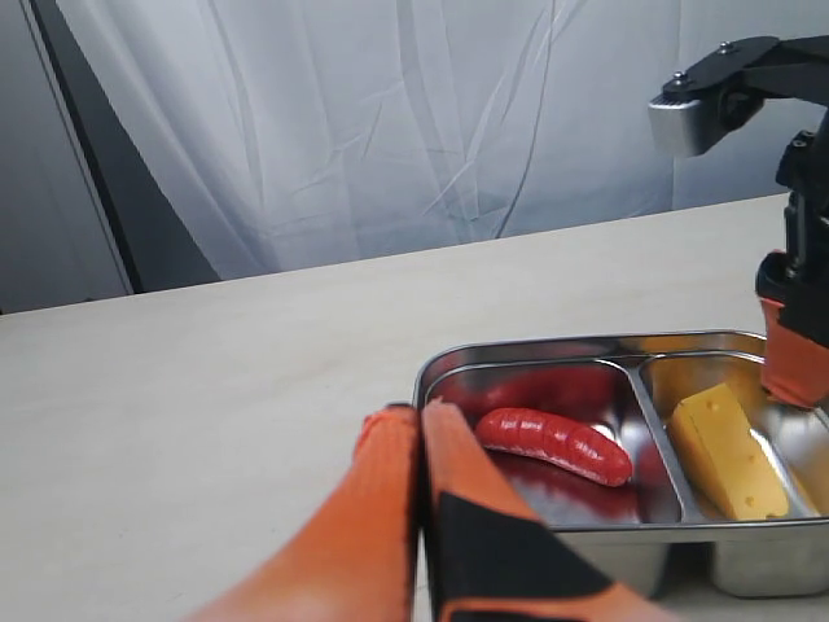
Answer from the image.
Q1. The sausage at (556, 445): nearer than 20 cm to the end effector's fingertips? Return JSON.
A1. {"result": false}

